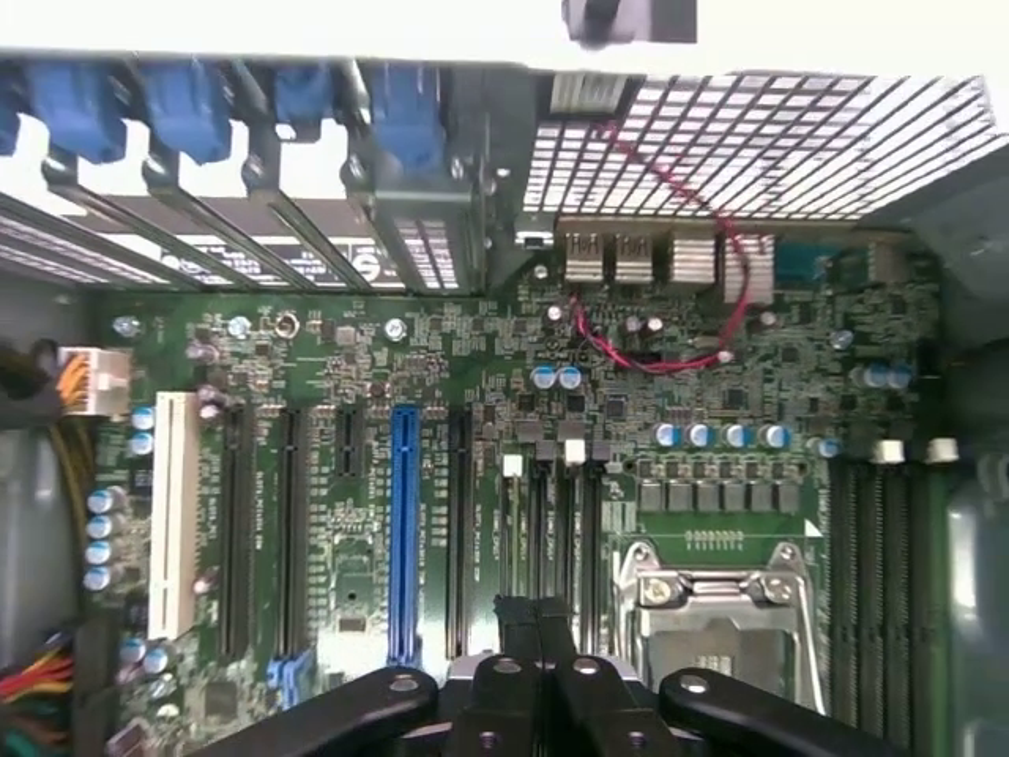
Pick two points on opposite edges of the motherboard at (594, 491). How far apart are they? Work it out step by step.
True size ~ 30.1 cm
Opposite edges: (89, 501), (910, 485)
Size in the image = sqrt((910 - 89)**2 + (501 - 485)**2) = 821 px
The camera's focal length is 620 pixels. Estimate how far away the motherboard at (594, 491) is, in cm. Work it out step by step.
Depth = focal length * true size / size in the image = 620 * 30.1 / 821 = 22.7 cm
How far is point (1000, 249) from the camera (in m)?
0.17
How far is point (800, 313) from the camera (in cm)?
23.8
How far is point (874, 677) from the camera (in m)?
0.23
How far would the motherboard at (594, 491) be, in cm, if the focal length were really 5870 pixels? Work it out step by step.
Depth = focal length * true size / size in the image = 5870 * 30.1 / 821 = 215.2 cm
